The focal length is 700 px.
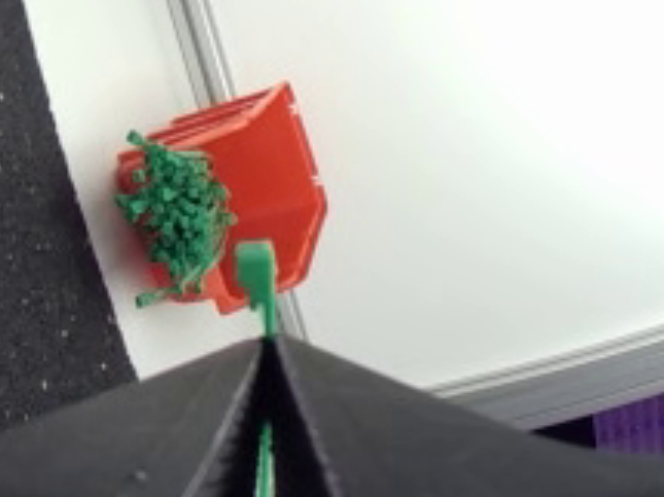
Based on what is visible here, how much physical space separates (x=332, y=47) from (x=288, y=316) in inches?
13.01

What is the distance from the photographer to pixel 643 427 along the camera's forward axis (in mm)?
2584

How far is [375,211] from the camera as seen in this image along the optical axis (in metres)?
0.84

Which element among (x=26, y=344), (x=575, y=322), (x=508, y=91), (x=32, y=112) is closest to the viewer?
(x=26, y=344)

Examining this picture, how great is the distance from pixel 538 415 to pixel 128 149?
589 millimetres

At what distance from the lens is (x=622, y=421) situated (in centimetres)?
258.5

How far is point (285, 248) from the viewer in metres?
0.63

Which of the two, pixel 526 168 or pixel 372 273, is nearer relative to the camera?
pixel 526 168

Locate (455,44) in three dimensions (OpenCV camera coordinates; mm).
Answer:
(146, -232, 778)

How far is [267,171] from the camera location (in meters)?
0.71

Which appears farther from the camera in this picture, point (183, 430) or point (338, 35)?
point (338, 35)

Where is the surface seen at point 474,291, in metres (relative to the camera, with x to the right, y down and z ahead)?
(0.175, 0.055, 0.852)

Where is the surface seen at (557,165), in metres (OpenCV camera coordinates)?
(0.269, -0.094, 0.799)

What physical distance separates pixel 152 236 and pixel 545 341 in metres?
0.57

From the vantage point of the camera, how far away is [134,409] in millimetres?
67

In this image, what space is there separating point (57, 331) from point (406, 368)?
0.56m

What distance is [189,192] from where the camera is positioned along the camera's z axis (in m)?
0.45

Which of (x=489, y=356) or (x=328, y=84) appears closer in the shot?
(x=328, y=84)

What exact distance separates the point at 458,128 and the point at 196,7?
1.117 feet

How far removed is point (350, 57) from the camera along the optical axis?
0.80m

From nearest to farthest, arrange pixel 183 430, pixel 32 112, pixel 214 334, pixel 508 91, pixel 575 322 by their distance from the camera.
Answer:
1. pixel 183 430
2. pixel 32 112
3. pixel 214 334
4. pixel 508 91
5. pixel 575 322

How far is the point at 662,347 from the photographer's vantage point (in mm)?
804

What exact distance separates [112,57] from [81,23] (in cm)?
5.1
